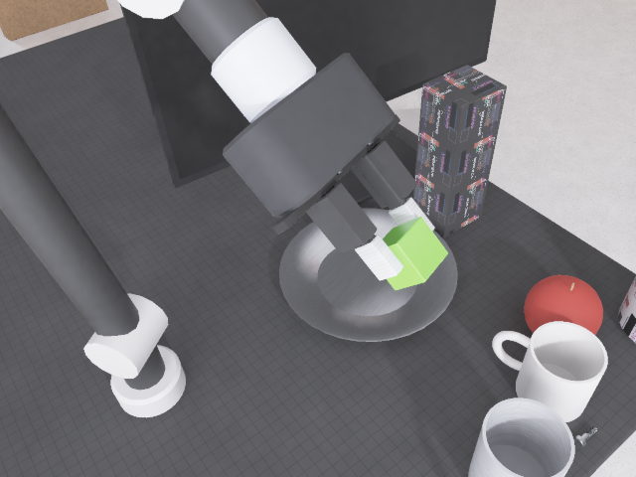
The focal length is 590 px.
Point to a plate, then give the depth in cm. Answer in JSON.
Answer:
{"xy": [356, 292], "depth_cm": 75.8}

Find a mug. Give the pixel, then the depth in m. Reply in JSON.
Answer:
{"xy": [560, 358], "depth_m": 0.657}

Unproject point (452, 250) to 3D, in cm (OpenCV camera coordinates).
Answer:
(18.5, 1.7, 80.6)

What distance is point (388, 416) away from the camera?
0.639 metres

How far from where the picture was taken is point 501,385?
65.9 cm

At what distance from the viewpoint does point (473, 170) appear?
765mm

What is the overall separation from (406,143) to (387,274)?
62.5 centimetres

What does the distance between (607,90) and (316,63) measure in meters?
1.861

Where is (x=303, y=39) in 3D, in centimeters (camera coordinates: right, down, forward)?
(-1.8, -25.4, 74.9)

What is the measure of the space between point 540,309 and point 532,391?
0.308ft

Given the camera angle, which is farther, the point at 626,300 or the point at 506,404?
the point at 626,300

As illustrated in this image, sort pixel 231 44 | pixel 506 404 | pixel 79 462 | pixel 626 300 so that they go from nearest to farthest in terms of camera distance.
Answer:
pixel 231 44 → pixel 506 404 → pixel 79 462 → pixel 626 300

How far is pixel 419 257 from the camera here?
1.233ft

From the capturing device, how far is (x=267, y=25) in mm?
343

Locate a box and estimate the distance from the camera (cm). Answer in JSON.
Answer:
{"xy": [456, 146], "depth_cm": 71.1}

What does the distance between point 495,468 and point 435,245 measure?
24.3 centimetres

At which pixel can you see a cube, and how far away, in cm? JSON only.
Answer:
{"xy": [414, 252], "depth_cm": 37.5}

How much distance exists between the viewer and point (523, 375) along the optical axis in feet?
2.050

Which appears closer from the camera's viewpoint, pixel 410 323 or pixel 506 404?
pixel 506 404

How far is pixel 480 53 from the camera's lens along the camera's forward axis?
3.110ft

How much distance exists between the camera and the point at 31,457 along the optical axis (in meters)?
0.628
